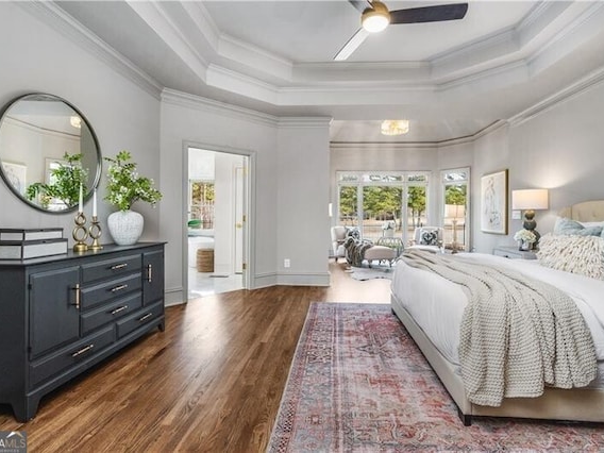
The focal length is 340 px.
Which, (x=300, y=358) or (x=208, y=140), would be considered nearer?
(x=300, y=358)

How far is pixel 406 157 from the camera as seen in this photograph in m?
8.82

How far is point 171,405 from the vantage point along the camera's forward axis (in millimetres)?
1967

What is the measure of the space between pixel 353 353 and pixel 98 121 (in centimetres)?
300

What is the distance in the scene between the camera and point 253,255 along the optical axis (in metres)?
5.06

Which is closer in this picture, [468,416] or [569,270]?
[468,416]

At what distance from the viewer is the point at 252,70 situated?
4.17 metres

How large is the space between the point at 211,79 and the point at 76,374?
3295mm

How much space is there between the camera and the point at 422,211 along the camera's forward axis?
29.4 feet

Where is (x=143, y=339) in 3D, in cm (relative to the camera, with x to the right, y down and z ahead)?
(-142, 101, 304)

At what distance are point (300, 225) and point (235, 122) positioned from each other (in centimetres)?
180

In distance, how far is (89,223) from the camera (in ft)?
9.74

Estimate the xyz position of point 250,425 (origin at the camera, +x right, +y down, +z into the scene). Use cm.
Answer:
(-27, 104, 178)

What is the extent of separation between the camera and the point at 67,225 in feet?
8.89

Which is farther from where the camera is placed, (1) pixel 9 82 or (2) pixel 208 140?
(2) pixel 208 140

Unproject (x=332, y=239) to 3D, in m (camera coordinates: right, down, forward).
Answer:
(0.77, 0.34, 8.71)

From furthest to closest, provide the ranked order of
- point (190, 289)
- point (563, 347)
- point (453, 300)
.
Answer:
point (190, 289) → point (453, 300) → point (563, 347)

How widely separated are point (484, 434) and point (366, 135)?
7.15 meters

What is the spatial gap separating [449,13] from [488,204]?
16.9ft

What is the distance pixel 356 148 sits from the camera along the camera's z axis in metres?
8.87

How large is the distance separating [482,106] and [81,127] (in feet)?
16.0

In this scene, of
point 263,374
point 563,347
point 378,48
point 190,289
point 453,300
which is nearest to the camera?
point 563,347

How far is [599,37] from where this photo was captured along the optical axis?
9.52ft
